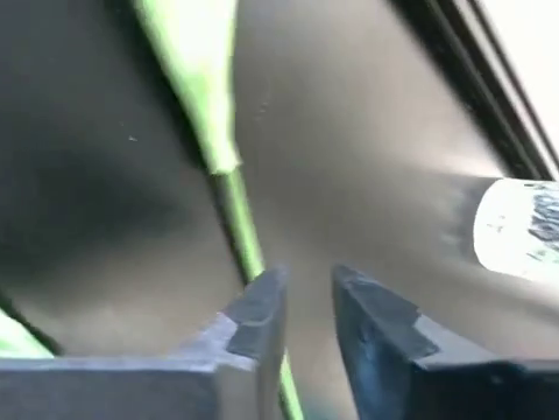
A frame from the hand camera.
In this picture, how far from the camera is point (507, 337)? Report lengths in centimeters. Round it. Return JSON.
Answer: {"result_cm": 32}
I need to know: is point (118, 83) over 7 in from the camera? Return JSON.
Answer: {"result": false}
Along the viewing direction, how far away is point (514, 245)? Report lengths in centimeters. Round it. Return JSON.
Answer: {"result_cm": 22}
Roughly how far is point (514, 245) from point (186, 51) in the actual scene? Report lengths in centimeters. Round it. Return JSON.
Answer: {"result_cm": 21}
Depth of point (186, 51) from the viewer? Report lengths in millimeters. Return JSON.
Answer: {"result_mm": 112}
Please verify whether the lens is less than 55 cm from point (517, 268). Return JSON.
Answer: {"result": true}
